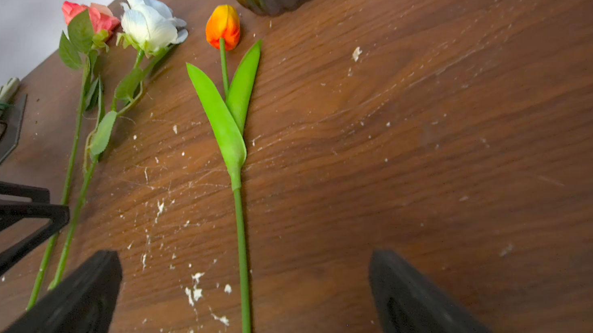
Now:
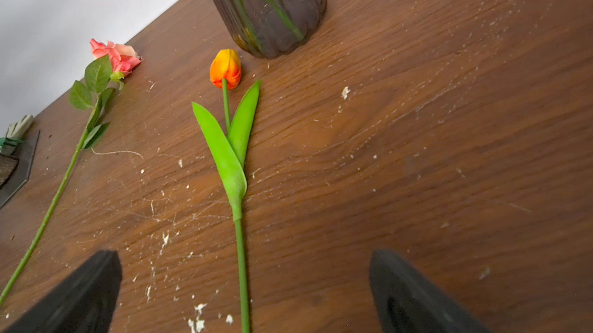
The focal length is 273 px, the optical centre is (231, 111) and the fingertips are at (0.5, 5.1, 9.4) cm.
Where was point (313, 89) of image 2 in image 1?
[321, 50]
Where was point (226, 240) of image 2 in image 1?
[224, 209]
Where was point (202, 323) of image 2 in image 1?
[200, 292]
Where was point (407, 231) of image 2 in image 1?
[422, 204]
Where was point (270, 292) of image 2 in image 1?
[271, 263]
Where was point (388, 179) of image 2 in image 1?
[402, 148]
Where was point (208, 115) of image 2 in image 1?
[205, 78]
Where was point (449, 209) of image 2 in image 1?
[470, 182]
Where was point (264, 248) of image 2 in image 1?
[265, 218]
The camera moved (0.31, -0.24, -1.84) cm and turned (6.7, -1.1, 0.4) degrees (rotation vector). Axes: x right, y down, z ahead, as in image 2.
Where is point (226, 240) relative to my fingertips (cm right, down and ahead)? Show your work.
Same point in image 1: (224, 209)
Lens distortion: small
Without the rotation = (224, 209) rotated by (-6.7, 1.1, -0.4) degrees = (230, 247)
Shift in y = 247 - 240 = 7 px, too small to triangulate
Estimated depth ~ 20.5 cm
Right of the camera ~ -0.4 cm
Down from the camera ~ 9.1 cm
From the fingertips = (right, down, depth) - fingertips = (-0.4, 9.1, 20.5) - (0.5, 5.1, 9.4) = (-0.9, 4.0, 11.1) cm
Would closing now pinch that exact spot? no
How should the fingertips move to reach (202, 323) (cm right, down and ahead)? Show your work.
Same point in image 1: (200, 292)
Lens distortion: small, but non-square pixels can throw off triangulation
Estimated depth ~ 18.3 cm
Right of the camera ~ -2.0 cm
Down from the camera ~ 13.3 cm
From the fingertips = (right, down, depth) - fingertips = (-2.0, 13.3, 18.3) - (0.5, 5.1, 9.4) = (-2.5, 8.2, 8.9) cm
Would closing now pinch that exact spot? no
